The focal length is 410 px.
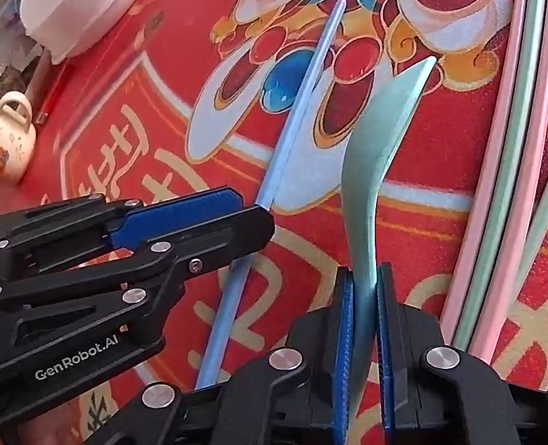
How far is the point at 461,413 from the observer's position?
0.201 ft

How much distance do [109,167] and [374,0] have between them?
0.706 ft

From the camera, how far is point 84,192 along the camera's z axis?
300mm

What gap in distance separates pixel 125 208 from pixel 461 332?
0.140m

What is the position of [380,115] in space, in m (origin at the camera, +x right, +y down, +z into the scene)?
(0.029, -0.030, 0.107)

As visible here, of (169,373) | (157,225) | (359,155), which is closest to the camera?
(359,155)

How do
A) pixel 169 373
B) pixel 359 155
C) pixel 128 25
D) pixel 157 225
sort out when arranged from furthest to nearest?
pixel 128 25 > pixel 169 373 > pixel 157 225 > pixel 359 155

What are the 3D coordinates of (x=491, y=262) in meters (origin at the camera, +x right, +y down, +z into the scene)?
(0.067, 0.014, 0.113)

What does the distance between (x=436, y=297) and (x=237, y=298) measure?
8.5cm

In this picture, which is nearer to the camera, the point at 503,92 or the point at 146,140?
the point at 503,92

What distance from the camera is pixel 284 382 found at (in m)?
0.078

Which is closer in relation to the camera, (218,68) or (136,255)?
(136,255)

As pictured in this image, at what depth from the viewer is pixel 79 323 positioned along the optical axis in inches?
3.68

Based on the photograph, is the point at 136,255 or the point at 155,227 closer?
the point at 136,255

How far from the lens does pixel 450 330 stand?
117 millimetres

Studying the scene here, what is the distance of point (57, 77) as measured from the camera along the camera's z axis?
0.432 m

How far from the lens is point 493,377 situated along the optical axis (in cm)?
6.8

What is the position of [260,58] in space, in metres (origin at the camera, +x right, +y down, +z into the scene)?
(-0.011, -0.094, 0.221)

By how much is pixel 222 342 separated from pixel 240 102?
12.5 cm

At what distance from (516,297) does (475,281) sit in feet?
0.052

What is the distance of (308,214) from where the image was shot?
169 millimetres

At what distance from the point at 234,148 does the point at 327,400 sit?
15.4 centimetres

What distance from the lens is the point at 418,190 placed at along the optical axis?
0.468 ft
